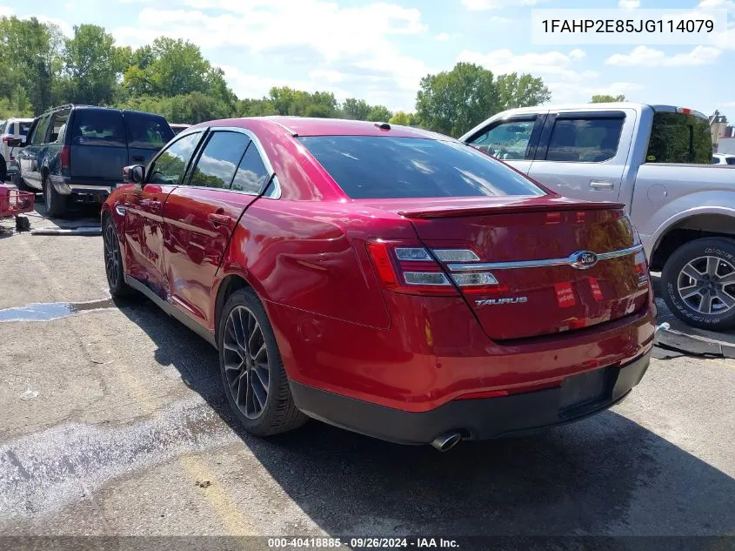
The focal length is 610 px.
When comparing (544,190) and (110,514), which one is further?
(544,190)

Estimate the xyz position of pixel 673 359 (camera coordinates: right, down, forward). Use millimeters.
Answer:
(2372, 654, 4691)

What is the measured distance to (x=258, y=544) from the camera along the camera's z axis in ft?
7.80

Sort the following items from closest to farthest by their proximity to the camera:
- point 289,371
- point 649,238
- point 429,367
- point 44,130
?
point 429,367
point 289,371
point 649,238
point 44,130

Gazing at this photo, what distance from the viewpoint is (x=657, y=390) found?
13.4ft

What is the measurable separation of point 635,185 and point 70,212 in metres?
10.0

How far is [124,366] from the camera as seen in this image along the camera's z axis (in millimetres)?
4180

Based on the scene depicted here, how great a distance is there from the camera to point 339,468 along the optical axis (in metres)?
2.96

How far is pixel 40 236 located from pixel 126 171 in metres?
5.29

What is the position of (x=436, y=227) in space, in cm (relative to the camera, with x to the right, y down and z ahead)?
(27, -19, 237)

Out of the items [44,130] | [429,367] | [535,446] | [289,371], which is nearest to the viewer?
[429,367]

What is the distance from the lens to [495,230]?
2.41 metres

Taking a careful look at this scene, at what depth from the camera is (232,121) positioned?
3.98m

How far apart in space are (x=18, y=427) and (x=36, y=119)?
40.1 feet

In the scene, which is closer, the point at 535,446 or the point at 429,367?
the point at 429,367

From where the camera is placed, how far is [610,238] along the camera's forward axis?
9.12 feet

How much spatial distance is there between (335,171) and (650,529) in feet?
7.09

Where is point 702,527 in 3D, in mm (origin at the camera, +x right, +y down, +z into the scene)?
(1425, 1073, 2576)

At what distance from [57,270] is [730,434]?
673cm

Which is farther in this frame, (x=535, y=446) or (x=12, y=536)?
(x=535, y=446)

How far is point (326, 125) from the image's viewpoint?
3670 mm

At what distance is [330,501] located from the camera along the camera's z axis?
267 centimetres

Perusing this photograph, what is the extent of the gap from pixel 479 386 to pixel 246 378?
1.40 metres
